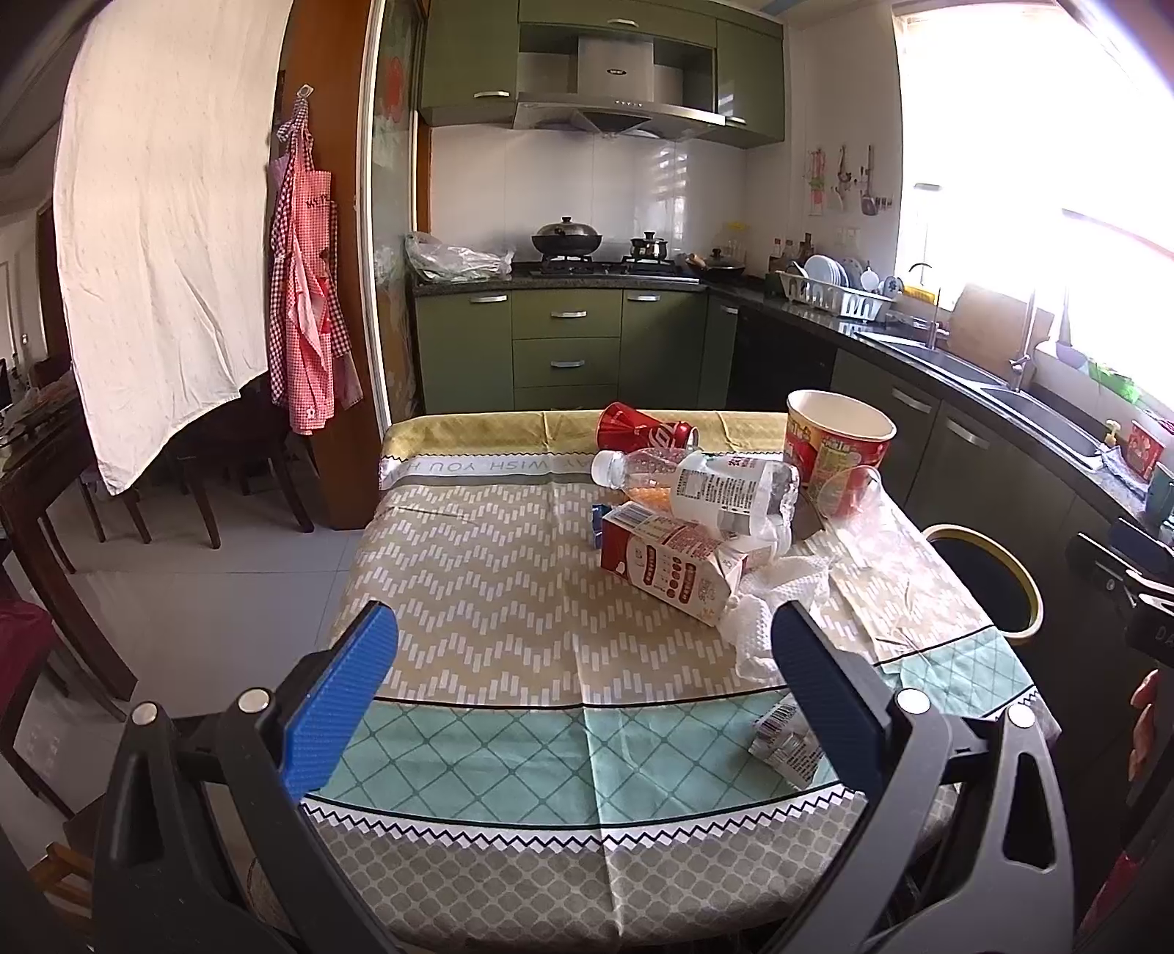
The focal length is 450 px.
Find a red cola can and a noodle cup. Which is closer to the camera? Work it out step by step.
Red cola can: at (625, 428), depth ≈ 50.8 cm
Noodle cup: at (833, 432), depth ≈ 39.1 cm
Comparison: 39.1 < 50.8
Closer: noodle cup
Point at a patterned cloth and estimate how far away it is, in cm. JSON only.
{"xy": [312, 365], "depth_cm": 110.1}
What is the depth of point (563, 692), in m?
0.27
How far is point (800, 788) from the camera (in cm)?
20.2
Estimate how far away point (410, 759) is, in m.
0.22
